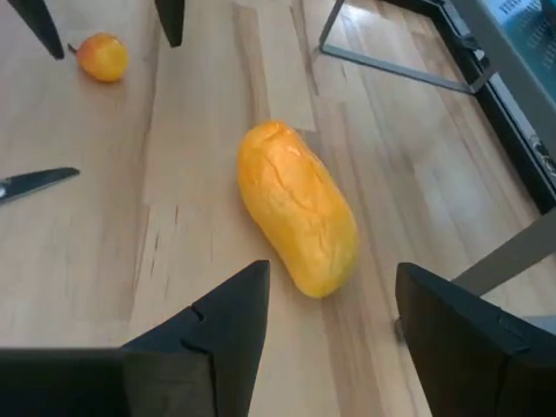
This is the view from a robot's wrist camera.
the oblong yellow-orange fruit distance from viewpoint:
21.8 cm.
real length of the oblong yellow-orange fruit:
11.2 cm.
required jaw opening for the oblong yellow-orange fruit:
5.4 cm.
